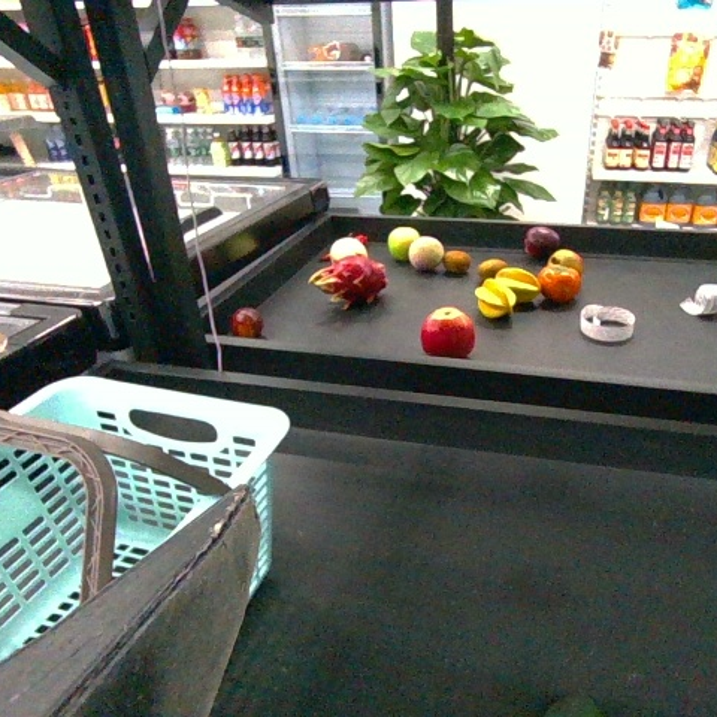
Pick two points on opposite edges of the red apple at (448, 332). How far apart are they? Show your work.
True span ≈ 9.0 cm
Edge pixels: (421, 332), (474, 332)
Apparent span = 474 - 421 = 53 px
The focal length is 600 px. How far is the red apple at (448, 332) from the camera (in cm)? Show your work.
Depth = focal length · true span / apparent span = 600 · 9.0 / 53 = 101.9 cm
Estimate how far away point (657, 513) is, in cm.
69.5
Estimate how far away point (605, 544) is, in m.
0.657
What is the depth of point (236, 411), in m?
0.586
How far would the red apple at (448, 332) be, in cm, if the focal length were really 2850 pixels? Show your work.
Depth = focal length · true span / apparent span = 2850 · 9.0 / 53 = 484.0 cm
